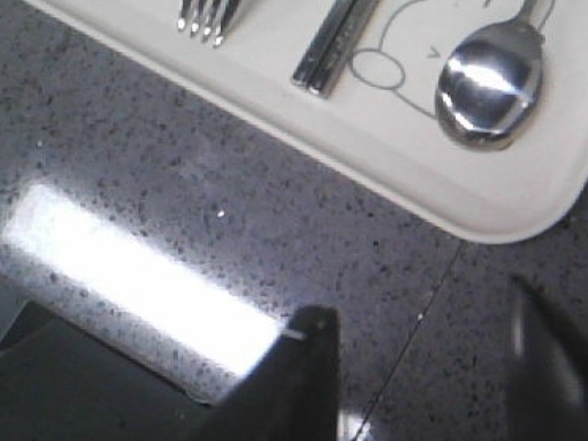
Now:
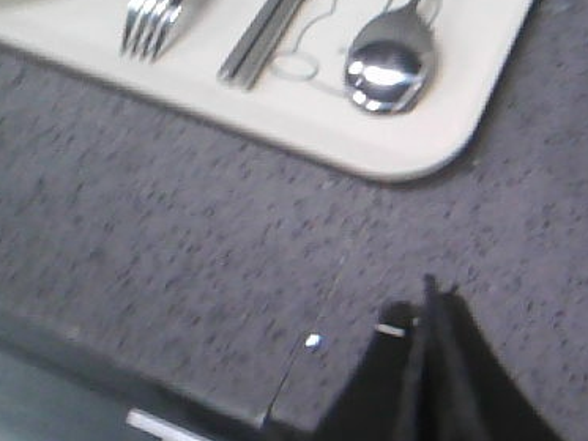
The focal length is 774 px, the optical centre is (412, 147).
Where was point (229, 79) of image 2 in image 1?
[304, 85]
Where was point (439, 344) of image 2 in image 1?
on the gripper
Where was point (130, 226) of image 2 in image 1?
[197, 250]
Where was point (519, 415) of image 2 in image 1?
on the gripper
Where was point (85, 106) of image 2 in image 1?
[145, 91]
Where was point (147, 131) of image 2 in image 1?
[214, 133]
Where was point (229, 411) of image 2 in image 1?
out of view
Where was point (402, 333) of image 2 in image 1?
on the gripper
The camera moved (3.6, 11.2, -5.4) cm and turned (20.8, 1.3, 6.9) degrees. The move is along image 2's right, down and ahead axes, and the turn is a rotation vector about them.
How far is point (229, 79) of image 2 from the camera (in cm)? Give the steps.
In image 1: (304, 85)
Lens distortion: small
Corrected for the turn = (304, 85) rotated by (-20.8, -1.3, -6.9) degrees = (292, 387)
Parallax in y = 387 - 79 = 308 px
Pixels from centre = 387 - 147 = 240 px
Depth = (focal length * move down - pixels from centre * move ahead) / parallax = (774 * 11.2 - 240 * (-5.4)) / 308 = (8668.8 - (-1296)) / 308 = 9964.8 / 308 = 32.4 cm
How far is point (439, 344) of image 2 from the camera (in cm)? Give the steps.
In image 1: it moves with the camera, so can't triangulate
Estimated depth ~ 9.7 cm
